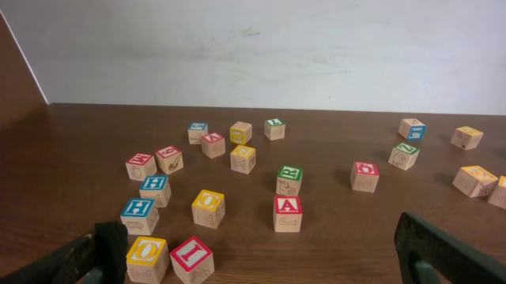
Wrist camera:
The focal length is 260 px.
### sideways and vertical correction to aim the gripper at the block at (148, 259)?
left 9.7 cm and down 13.1 cm

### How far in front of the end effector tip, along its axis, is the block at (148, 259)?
9.4 cm

